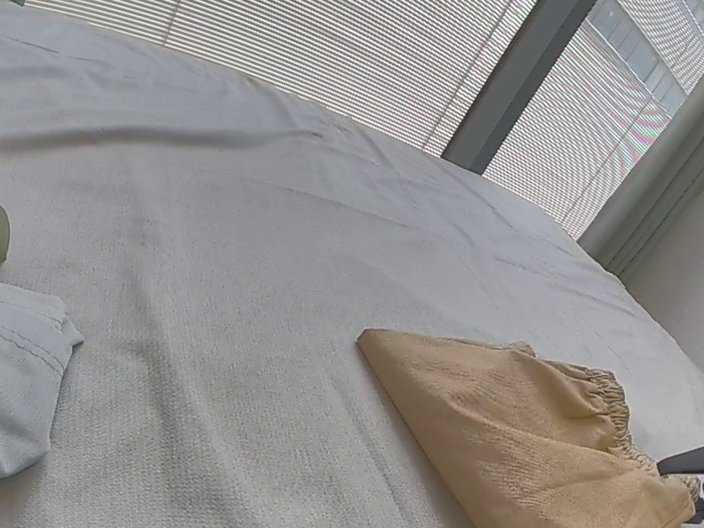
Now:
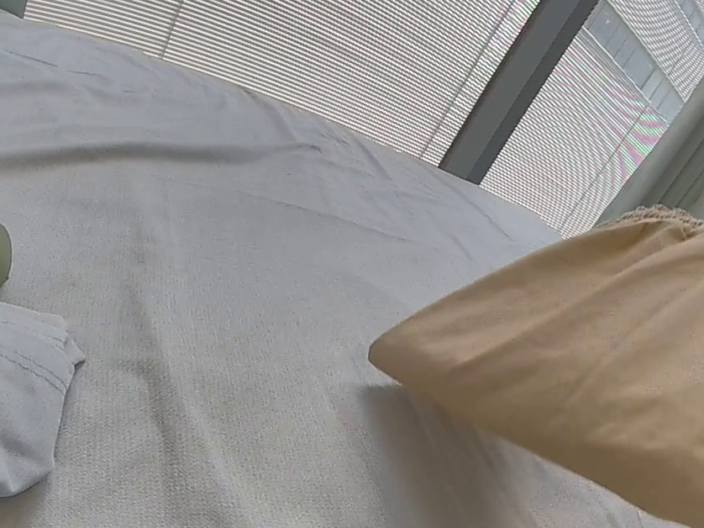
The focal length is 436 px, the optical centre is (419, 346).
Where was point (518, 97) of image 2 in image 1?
[521, 89]
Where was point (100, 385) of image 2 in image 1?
[98, 366]
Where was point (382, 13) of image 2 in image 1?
[385, 4]
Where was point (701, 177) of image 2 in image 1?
[703, 172]
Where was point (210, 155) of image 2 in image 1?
[211, 141]
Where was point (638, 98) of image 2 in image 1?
[641, 91]
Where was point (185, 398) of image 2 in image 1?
[185, 380]
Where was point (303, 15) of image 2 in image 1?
[305, 5]
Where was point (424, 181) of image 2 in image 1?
[427, 169]
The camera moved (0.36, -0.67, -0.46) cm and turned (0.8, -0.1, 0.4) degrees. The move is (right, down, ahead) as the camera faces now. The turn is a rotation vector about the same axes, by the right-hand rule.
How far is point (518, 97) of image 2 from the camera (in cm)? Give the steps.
Same point in image 1: (521, 89)
Lens distortion: too large to triangulate
Depth ≈ 126.0 cm
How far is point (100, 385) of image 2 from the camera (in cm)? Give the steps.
Same point in image 1: (98, 366)
Lens distortion: too large to triangulate
Depth ≈ 20.7 cm
